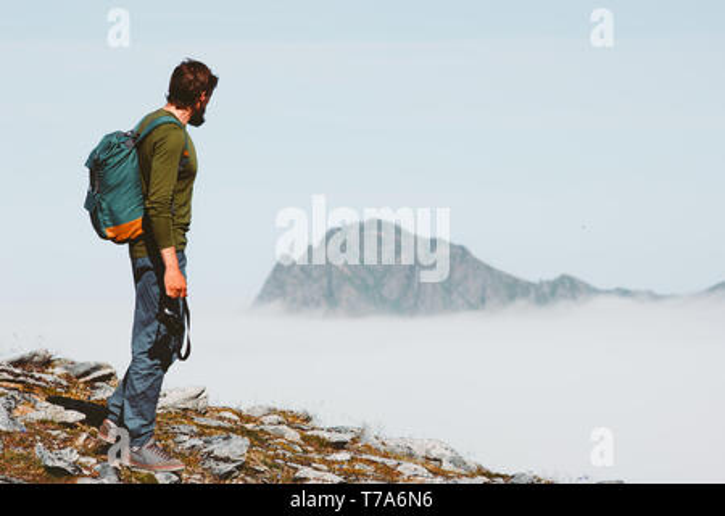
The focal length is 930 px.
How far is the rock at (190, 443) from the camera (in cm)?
1193.0
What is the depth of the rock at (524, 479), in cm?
1359.4
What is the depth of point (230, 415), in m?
15.812
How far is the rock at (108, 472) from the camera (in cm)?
1006.2
